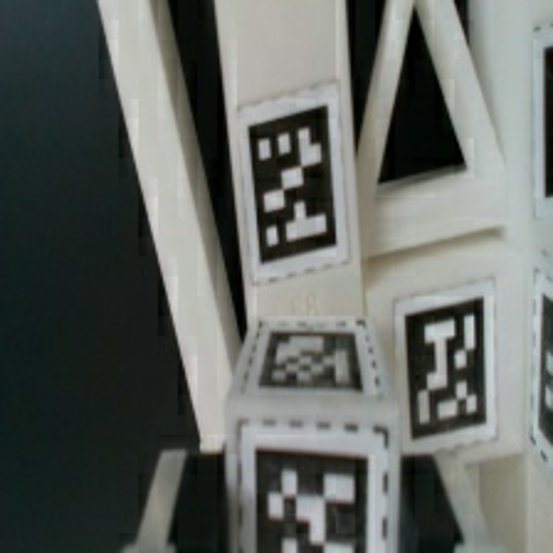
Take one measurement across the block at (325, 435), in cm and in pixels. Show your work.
Actual size ≈ 2.9 cm
Edge pixels: (228, 435), (396, 435)
Apparent size = 396 − 228 = 168 px
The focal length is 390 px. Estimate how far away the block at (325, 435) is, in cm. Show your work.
Depth = focal length × actual size / apparent size = 390 × 2.9 / 168 = 6.7 cm
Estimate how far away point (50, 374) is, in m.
0.198
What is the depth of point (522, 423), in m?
0.106
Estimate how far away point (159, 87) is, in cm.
11.6
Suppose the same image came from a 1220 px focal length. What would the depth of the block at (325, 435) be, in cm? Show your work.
Depth = focal length × actual size / apparent size = 1220 × 2.9 / 168 = 21.1 cm
